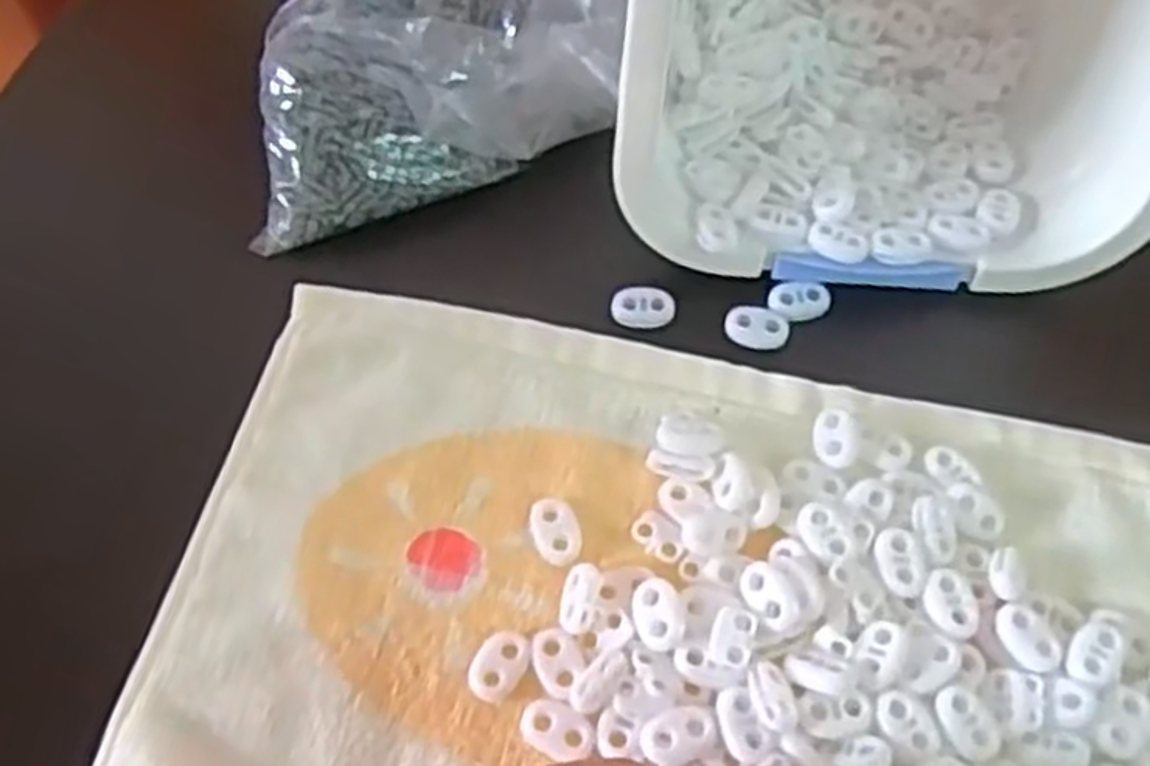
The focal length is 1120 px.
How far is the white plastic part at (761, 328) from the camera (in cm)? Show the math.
Opposite edges: (723, 328), (790, 329)
True size ~ 2.4 cm
Size in pixels = sqrt((790 - 723)**2 + (329 - 328)**2) = 67 px
Depth = focal length * true size / size in pixels = 1120 * 2.4 / 67 = 40.1 cm
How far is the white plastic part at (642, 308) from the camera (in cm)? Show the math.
Opposite edges: (609, 308), (676, 308)
True size ~ 2.4 cm
Size in pixels = 676 - 609 = 67 px
Depth = focal length * true size / size in pixels = 1120 * 2.4 / 67 = 40.1 cm
